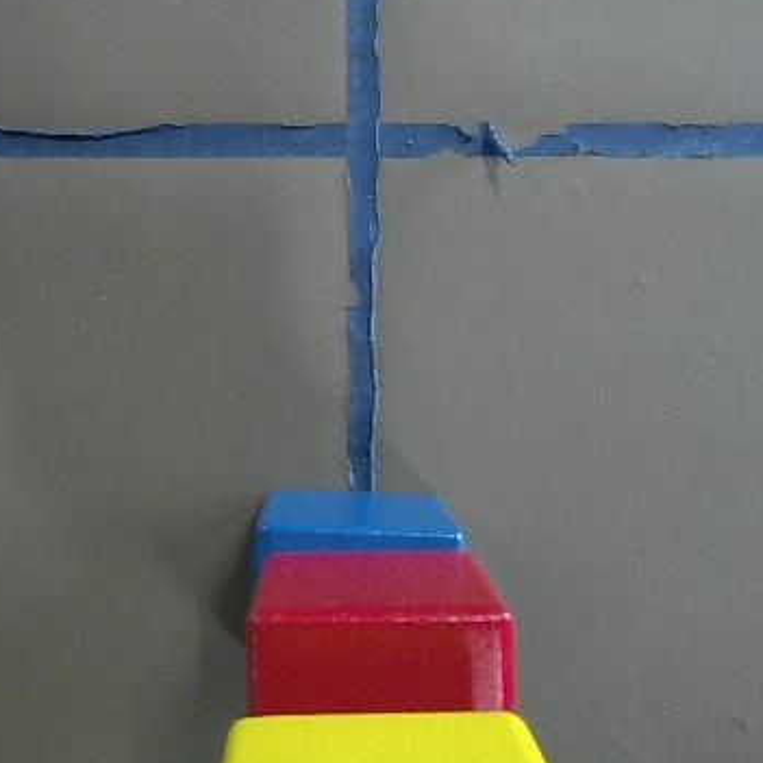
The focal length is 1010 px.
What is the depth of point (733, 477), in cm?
28.8
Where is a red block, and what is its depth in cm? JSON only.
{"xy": [383, 629], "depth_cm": 19.5}
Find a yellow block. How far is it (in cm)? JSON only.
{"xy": [383, 761], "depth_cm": 15.2}
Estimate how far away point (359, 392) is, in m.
0.288
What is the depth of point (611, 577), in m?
0.287
